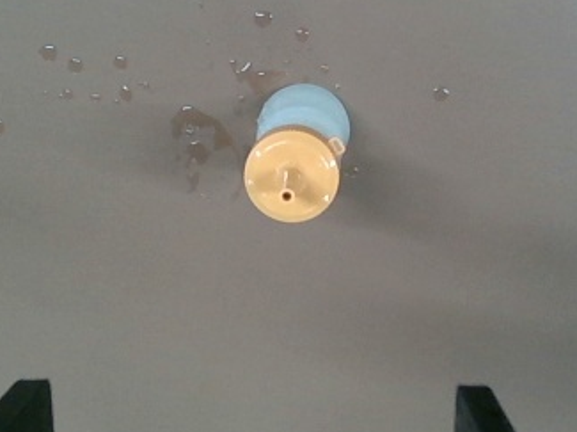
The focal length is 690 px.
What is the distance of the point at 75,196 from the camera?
22.08 inches

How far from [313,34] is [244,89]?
6.8 cm

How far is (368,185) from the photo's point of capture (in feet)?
1.779

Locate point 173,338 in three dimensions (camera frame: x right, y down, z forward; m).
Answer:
(-0.097, 0.102, 0.593)

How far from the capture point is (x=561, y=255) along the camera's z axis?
0.549 meters

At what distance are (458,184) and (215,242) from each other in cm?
20.0

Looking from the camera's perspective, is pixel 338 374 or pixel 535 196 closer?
pixel 535 196

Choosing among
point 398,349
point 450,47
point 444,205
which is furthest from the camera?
point 398,349

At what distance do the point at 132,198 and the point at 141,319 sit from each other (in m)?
0.105

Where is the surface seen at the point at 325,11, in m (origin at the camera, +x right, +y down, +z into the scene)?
(0.028, -0.154, 0.504)

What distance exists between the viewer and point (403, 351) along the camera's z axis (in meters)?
0.583

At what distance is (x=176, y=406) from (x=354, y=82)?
317 millimetres

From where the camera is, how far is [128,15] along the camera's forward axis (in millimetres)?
514

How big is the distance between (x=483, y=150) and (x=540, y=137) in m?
0.044

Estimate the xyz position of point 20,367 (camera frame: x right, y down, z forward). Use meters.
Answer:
(-0.230, 0.129, 0.610)

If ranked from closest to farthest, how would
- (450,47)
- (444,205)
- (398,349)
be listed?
(450,47) → (444,205) → (398,349)

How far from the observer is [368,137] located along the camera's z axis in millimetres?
531

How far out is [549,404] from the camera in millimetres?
590

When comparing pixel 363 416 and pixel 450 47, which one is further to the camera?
pixel 363 416

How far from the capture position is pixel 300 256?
0.564m

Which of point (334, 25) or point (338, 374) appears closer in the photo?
point (334, 25)

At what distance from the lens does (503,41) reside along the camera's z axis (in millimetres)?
503

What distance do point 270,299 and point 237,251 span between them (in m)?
0.049
